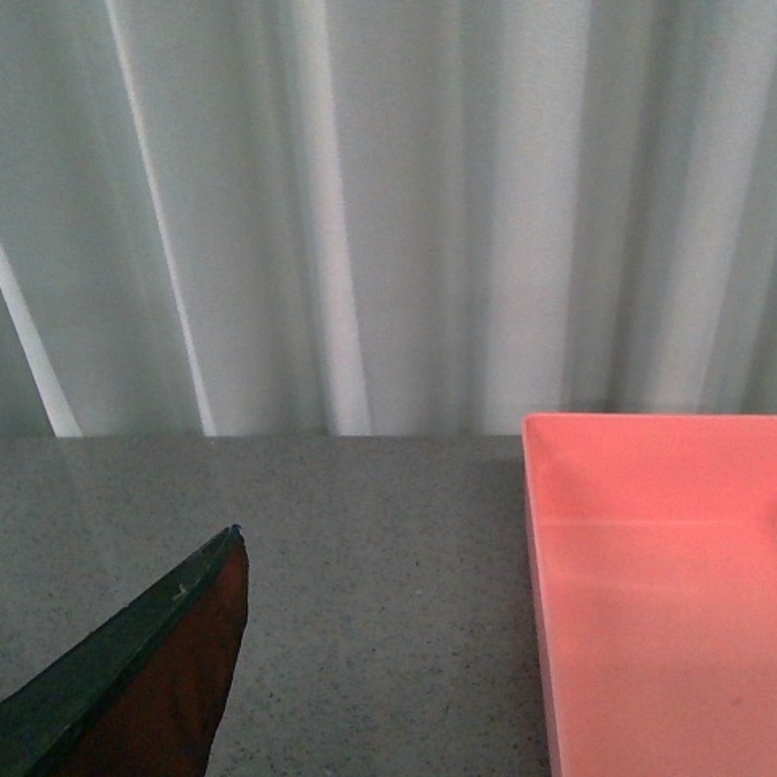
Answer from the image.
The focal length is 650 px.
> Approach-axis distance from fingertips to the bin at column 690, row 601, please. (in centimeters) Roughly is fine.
26
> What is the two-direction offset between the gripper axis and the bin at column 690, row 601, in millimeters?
right 169, then down 297
